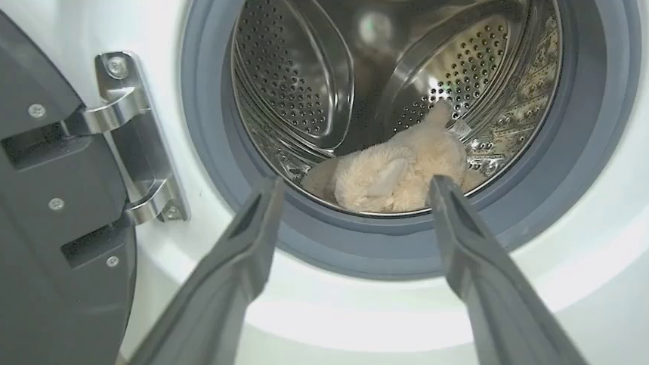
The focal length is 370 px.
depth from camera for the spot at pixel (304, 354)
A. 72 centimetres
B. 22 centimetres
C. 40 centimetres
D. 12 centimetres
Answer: C.
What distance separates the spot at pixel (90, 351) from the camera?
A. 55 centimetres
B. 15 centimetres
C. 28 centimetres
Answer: C.
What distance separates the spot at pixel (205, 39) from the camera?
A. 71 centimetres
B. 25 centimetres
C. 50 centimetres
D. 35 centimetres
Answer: B.
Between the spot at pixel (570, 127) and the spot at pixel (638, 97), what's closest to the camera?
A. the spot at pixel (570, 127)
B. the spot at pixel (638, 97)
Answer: B.
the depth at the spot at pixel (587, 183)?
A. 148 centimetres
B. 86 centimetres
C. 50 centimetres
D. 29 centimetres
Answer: D.
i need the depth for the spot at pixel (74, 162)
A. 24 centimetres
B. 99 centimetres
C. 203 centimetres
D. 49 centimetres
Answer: A.
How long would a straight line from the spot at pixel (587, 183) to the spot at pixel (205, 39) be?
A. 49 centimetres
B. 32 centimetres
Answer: B.
